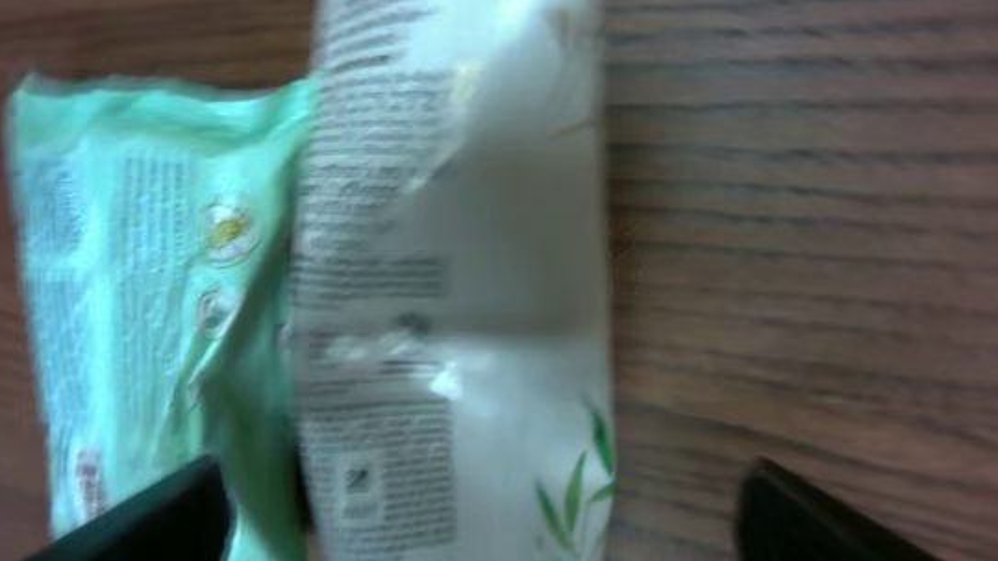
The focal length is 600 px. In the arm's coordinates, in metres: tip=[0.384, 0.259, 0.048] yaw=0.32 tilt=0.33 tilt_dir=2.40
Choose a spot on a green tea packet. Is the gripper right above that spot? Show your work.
Green tea packet: pixel (156, 162)
Going straight down, the gripper lands at: (492, 455)
Offset right in the picture ≈ -0.071 m
Offset up in the picture ≈ 0.052 m
Picture right, in the arm's axes = (cos(yaw), sin(yaw)) = (cos(0.32), sin(0.32)) = (0.949, 0.315)
Picture up, in the arm's axes = (-sin(yaw), cos(yaw)) = (-0.315, 0.949)
Move = offset right × picture right + offset up × picture up = -0.071 × (0.949, 0.315) + 0.052 × (-0.315, 0.949) = (-0.084, 0.027) m
Goal = tip + move = (0.384, 0.259) + (-0.084, 0.027) = (0.300, 0.286) m
Distance to move = √((-0.084)² + 0.027²) = 0.088 m
Lined up (within 0.02 m)? 0.088 ≥ 0.02, so no
